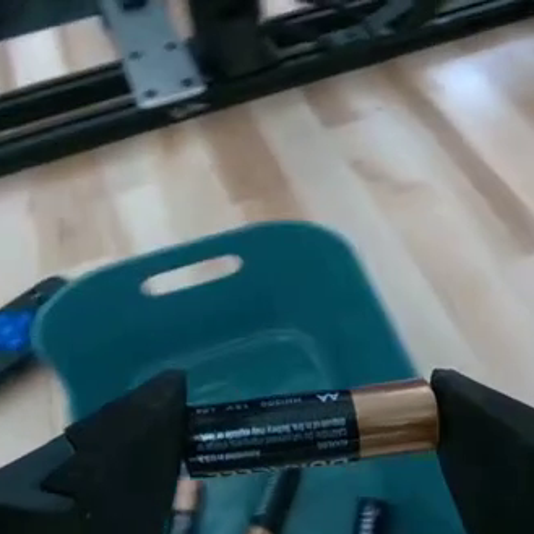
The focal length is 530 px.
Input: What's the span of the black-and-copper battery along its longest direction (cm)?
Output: 4.6 centimetres
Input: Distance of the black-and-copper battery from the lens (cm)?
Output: 9.6 centimetres
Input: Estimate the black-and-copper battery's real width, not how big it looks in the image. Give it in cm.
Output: 1.3 centimetres
